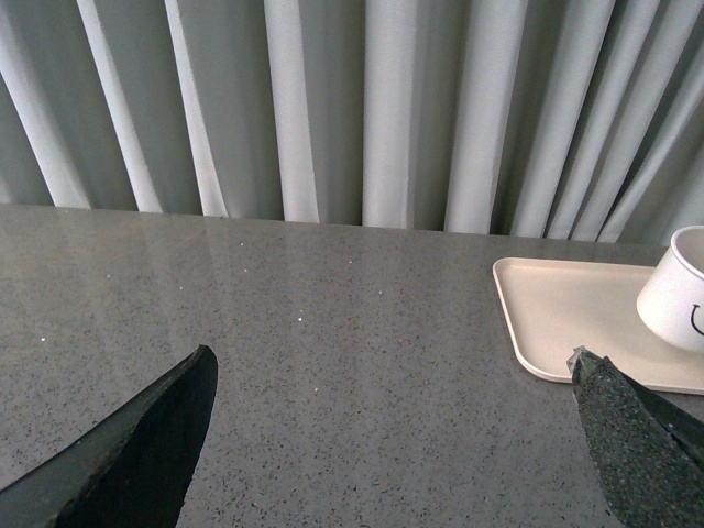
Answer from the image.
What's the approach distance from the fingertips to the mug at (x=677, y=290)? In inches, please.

Approx. 9.6 in

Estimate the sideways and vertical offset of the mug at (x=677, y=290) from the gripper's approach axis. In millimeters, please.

278 mm right; 137 mm down

